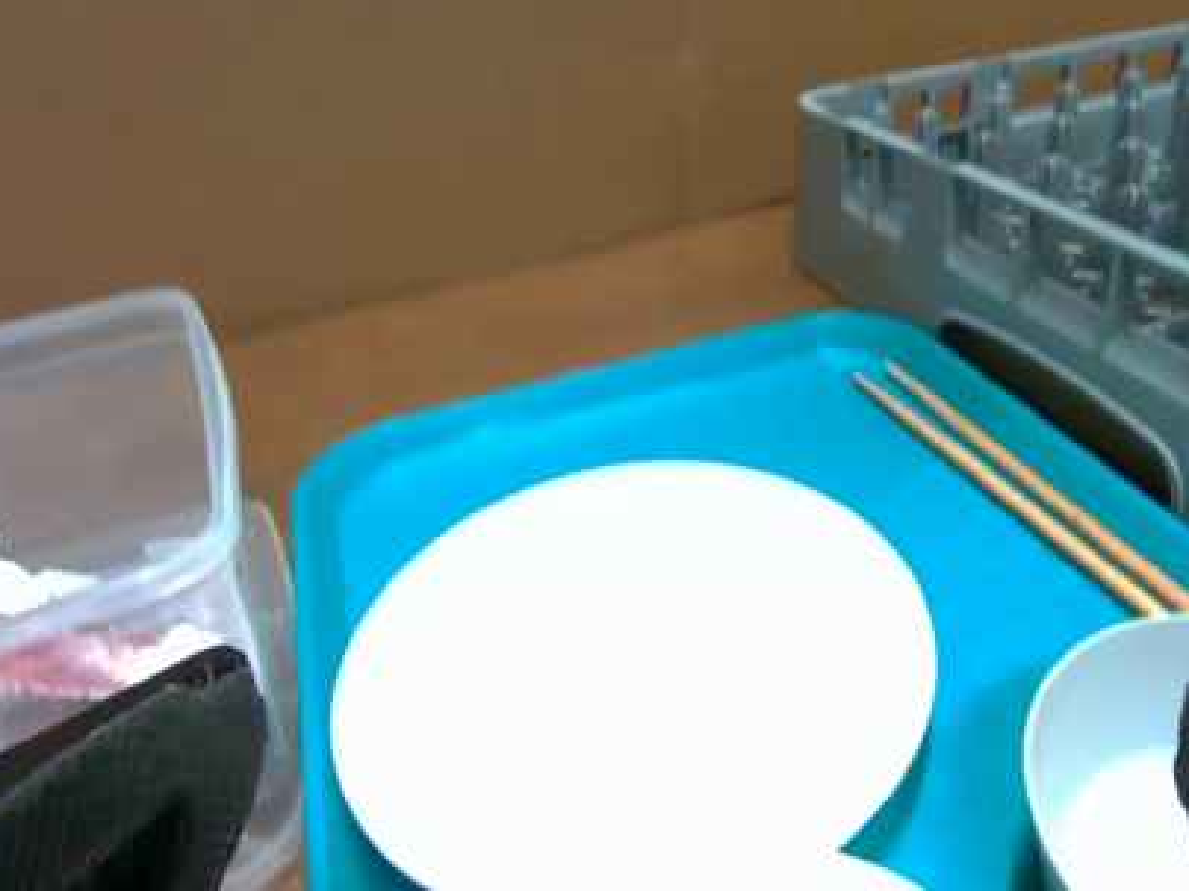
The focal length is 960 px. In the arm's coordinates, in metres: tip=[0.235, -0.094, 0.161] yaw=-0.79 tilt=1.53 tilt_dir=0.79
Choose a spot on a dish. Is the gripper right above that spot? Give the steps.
Dish: pixel (641, 668)
Where the gripper would land: below the picture
Gap right in the picture ≈ -0.035 m
Gap up in the picture ≈ 0.162 m
Picture right, in the arm's axes = (cos(yaw), sin(yaw)) = (cos(-0.79), sin(-0.79)) = (0.704, -0.710)
Picture up, in the arm's axes = (-sin(yaw), cos(yaw)) = (0.710, 0.704)
Move = gap right · picture right + gap up · picture up = -0.035 · (0.704, -0.710) + 0.162 · (0.710, 0.704) = (0.090, 0.139) m
Goal = tip + move = (0.235, -0.094) + (0.090, 0.139) = (0.325, 0.045) m
Length of the move = √(0.090² + 0.139²) = 0.166 m
Lined up (within 0.02 m)? 0.166 ≥ 0.02, so no
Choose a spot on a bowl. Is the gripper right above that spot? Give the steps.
Bowl: pixel (1107, 709)
Where the gripper would land: below the picture
Gap right in the picture ≈ 0.101 m
Gap up in the picture ≈ 0.121 m
Picture right, in the arm's axes = (cos(yaw), sin(yaw)) = (cos(-0.79), sin(-0.79)) = (0.704, -0.710)
Picture up, in the arm's axes = (-sin(yaw), cos(yaw)) = (0.710, 0.704)
Move = gap right · picture right + gap up · picture up = 0.101 · (0.704, -0.710) + 0.121 · (0.710, 0.704) = (0.157, 0.013) m
Goal = tip + move = (0.235, -0.094) + (0.157, 0.013) = (0.392, -0.081) m
Length of the move = √(0.157² + 0.013²) = 0.158 m
Lined up (within 0.02 m)? 0.158 ≥ 0.02, so no
